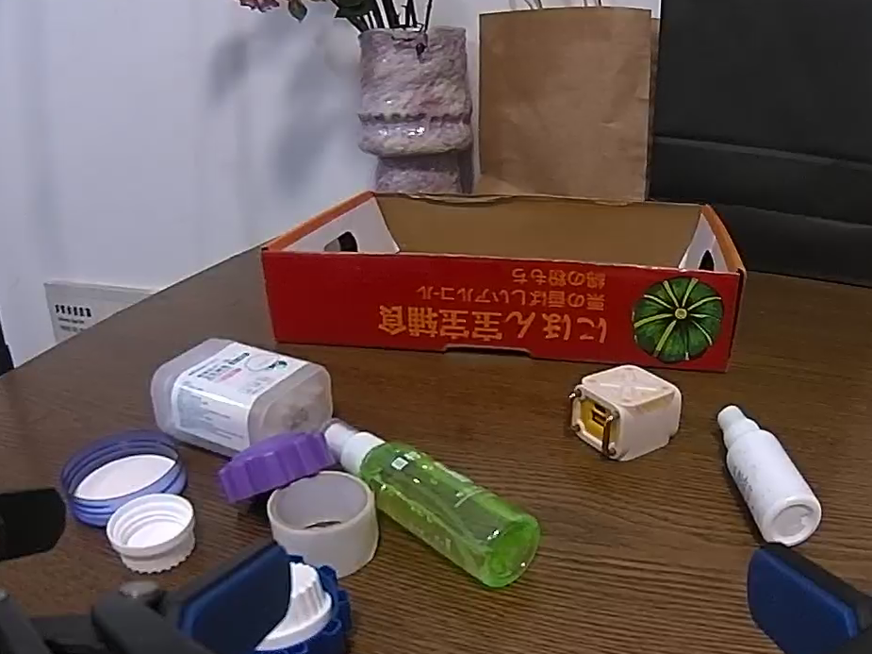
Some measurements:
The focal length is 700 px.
[request] Does the white spray bottle at (783, 507) lie within pixel columns 0 to width / 2?
[reply] no
[request] If a laser pointer's dot moved from the green bottle at (474, 528) to the white spray bottle at (783, 507) on a screen displaying this picture, would it travel right or left?
[reply] right
